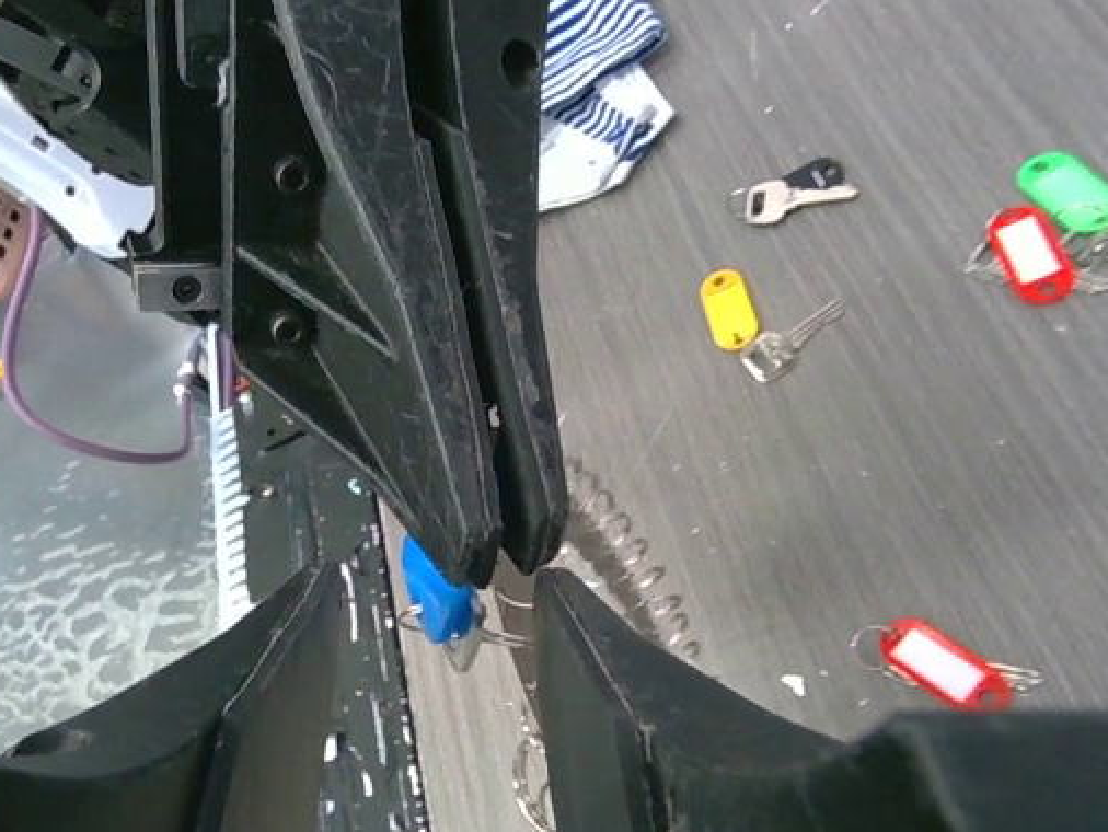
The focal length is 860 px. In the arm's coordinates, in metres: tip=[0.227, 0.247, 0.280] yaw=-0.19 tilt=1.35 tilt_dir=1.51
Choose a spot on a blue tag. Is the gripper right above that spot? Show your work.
Blue tag: at (447, 607)
Where the gripper would land: (435, 583)
Offset right in the image ≈ 0.002 m
Offset up in the image ≈ -0.005 m
Image right, in the arm's axes = (cos(yaw), sin(yaw)) = (cos(-0.19), sin(-0.19)) = (0.982, -0.189)
Image up, in the arm's axes = (-sin(yaw), cos(yaw)) = (0.189, 0.982)
Move = offset right × image right + offset up × image up = 0.002 × (0.982, -0.189) + (-0.005) × (0.189, 0.982) = (0.001, -0.005) m
Goal = tip + move = (0.227, 0.247) + (0.001, -0.005) = (0.228, 0.242) m
Length of the move = √(0.001² + (-0.005)²) = 0.005 m
Lined up (within 0.02 m)? 0.005 < 0.02, so yes
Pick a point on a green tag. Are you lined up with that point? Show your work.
Green tag: at (1056, 180)
Where the gripper would land: (435, 583)
Offset right in the image ≈ 0.166 m
Offset up in the image ≈ 0.229 m
Image right, in the arm's axes = (cos(yaw), sin(yaw)) = (cos(-0.19), sin(-0.19)) = (0.982, -0.189)
Image up, in the arm's axes = (-sin(yaw), cos(yaw)) = (0.189, 0.982)
Move = offset right × image right + offset up × image up = 0.166 × (0.982, -0.189) + 0.229 × (0.189, 0.982) = (0.206, 0.194) m
Goal = tip + move = (0.227, 0.247) + (0.206, 0.194) = (0.433, 0.441) m
Length of the move = √(0.206² + 0.194²) = 0.283 m
Lined up (within 0.02 m)? 0.283 ≥ 0.02, so no
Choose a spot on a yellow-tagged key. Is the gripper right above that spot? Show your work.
Yellow-tagged key: at (734, 327)
Where the gripper would land: (435, 583)
Offset right in the image ≈ 0.022 m
Offset up in the image ≈ 0.205 m
Image right, in the arm's axes = (cos(yaw), sin(yaw)) = (cos(-0.19), sin(-0.19)) = (0.982, -0.189)
Image up, in the arm's axes = (-sin(yaw), cos(yaw)) = (0.189, 0.982)
Move = offset right × image right + offset up × image up = 0.022 × (0.982, -0.189) + 0.205 × (0.189, 0.982) = (0.060, 0.197) m
Goal = tip + move = (0.227, 0.247) + (0.060, 0.197) = (0.287, 0.444) m
Length of the move = √(0.060² + 0.197²) = 0.206 m
Lined up (within 0.02 m)? 0.206 ≥ 0.02, so no
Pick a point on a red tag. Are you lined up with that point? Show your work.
Red tag: at (1021, 235)
Where the gripper would land: (435, 583)
Offset right in the image ≈ 0.147 m
Offset up in the image ≈ 0.206 m
Image right, in the arm's axes = (cos(yaw), sin(yaw)) = (cos(-0.19), sin(-0.19)) = (0.982, -0.189)
Image up, in the arm's axes = (-sin(yaw), cos(yaw)) = (0.189, 0.982)
Move = offset right × image right + offset up × image up = 0.147 × (0.982, -0.189) + 0.206 × (0.189, 0.982) = (0.183, 0.175) m
Goal = tip + move = (0.227, 0.247) + (0.183, 0.175) = (0.410, 0.422) m
Length of the move = √(0.183² + 0.175²) = 0.253 m
Lined up (within 0.02 m)? 0.253 ≥ 0.02, so no
